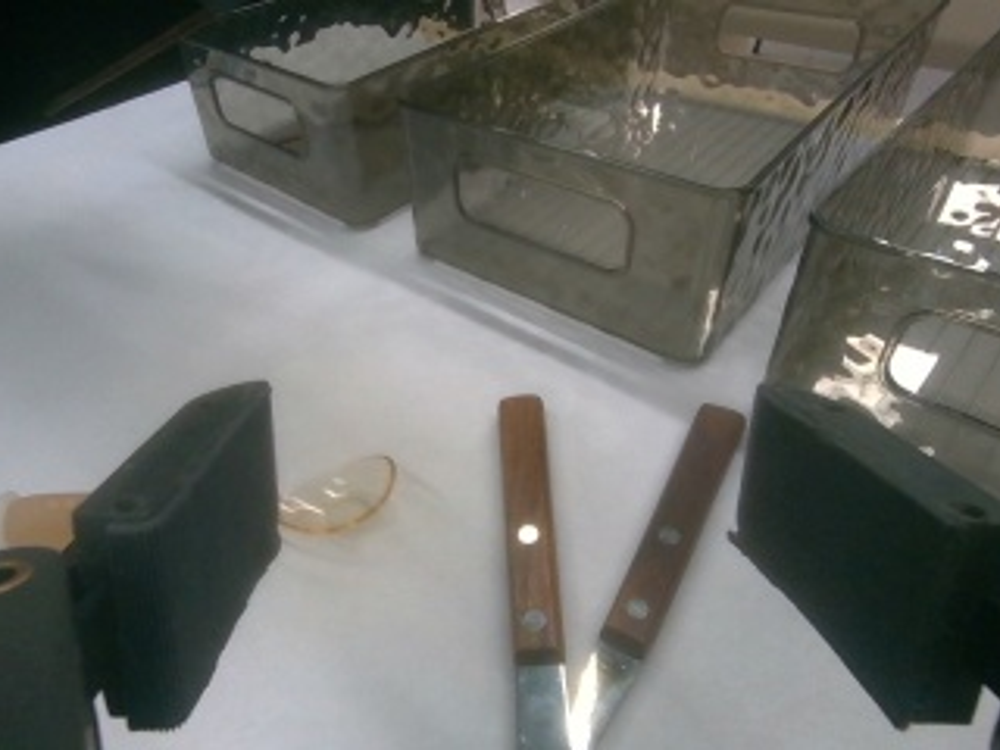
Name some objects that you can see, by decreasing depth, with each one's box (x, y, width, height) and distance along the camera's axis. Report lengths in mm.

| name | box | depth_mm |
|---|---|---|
| gray transparent plastic bin | [181, 0, 385, 225] | 328 |
| gray transparent plastic bin | [403, 0, 541, 362] | 230 |
| wooden handled knife | [500, 397, 69, 353] | 181 |
| wooden handled knife | [569, 403, 175, 347] | 180 |

